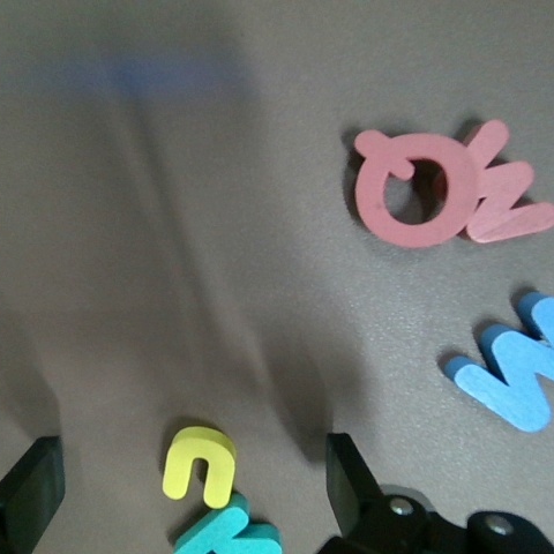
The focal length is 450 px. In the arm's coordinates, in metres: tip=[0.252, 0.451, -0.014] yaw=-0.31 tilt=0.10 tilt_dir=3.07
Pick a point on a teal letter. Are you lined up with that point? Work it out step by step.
Teal letter: pixel (230, 531)
Spot straight below the gripper: (195, 441)
Gap right in the picture ≈ 0.014 m
Gap up in the picture ≈ -0.024 m
Picture right, in the arm's axes = (cos(yaw), sin(yaw)) = (cos(-0.31), sin(-0.31)) = (0.952, -0.305)
Picture up, in the arm's axes = (-sin(yaw), cos(yaw)) = (0.305, 0.952)
Move = gap right × picture right + gap up × picture up = 0.014 × (0.952, -0.305) + (-0.024) × (0.305, 0.952) = (0.006, -0.027) m
Target = tip + move = (0.252, 0.451) + (0.006, -0.027) = (0.258, 0.424) m
Distance to move = √(0.006² + (-0.027)²) = 0.028 m
Lined up (within 0.02 m)? 0.028 ≥ 0.02, so no
